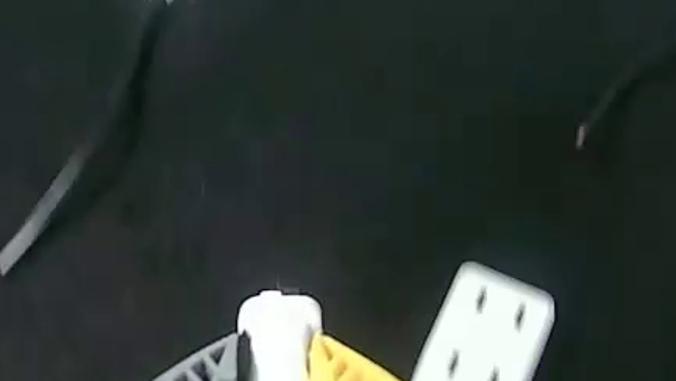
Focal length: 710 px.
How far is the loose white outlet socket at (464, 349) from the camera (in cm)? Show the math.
Actual size ≈ 3.2 cm
Edges: (428, 334), (533, 378)
Size in the image = √((533 − 428)² + (378 − 334)²) = 114 px
Depth = focal length × actual size ÷ size in the image = 710 × 3.2 ÷ 114 = 19.9 cm
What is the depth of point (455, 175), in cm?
24.7
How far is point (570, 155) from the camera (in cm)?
24.9
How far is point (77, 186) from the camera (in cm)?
24.9
